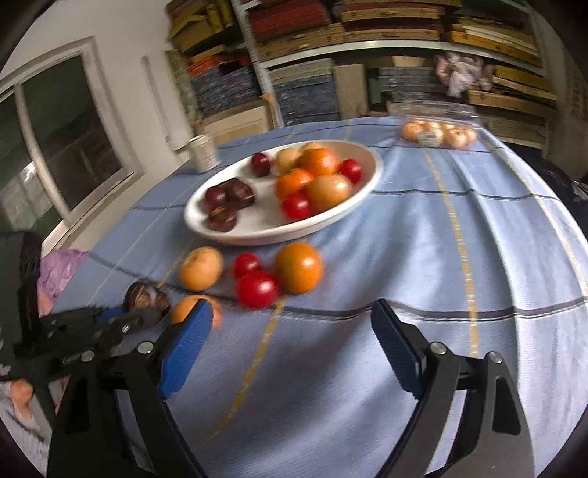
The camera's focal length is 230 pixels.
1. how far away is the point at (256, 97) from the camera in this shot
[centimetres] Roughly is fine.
129 centimetres
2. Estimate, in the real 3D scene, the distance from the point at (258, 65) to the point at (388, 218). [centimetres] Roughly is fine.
141 centimetres
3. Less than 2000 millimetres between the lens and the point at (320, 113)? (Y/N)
Y
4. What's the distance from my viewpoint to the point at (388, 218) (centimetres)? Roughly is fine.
22 centimetres
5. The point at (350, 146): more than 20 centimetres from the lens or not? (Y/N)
Y
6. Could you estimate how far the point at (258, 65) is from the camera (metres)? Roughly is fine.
1.08 metres
